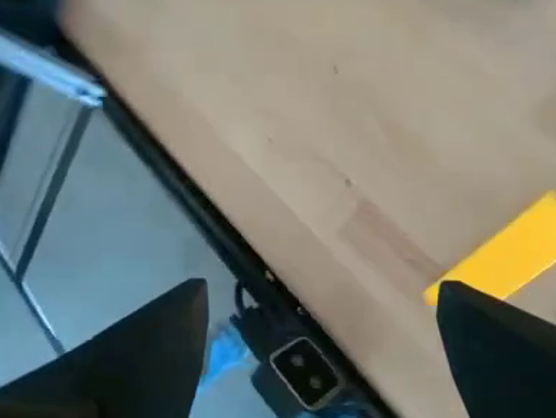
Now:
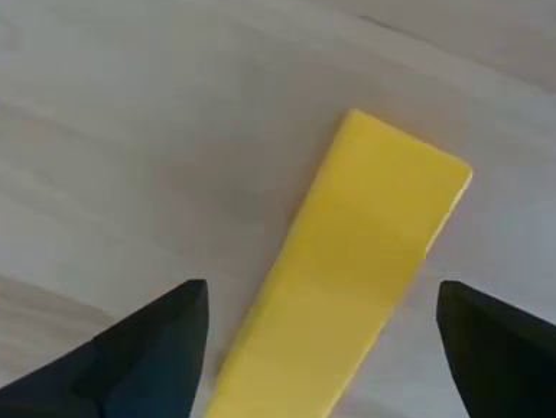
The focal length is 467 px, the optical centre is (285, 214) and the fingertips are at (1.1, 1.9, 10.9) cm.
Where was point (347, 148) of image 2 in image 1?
[538, 207]
